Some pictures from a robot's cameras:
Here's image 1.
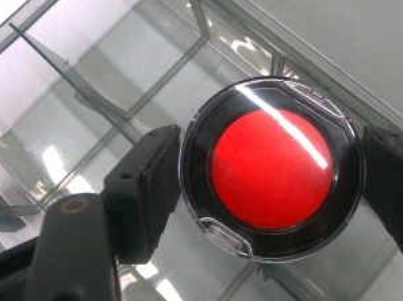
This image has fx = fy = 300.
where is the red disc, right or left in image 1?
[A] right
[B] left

A

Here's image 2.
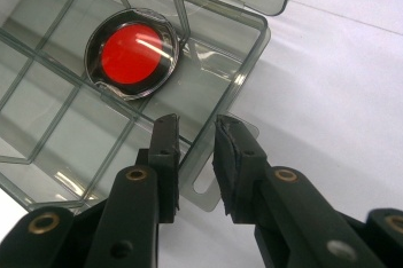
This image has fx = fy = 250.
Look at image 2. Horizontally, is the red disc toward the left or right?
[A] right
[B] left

B

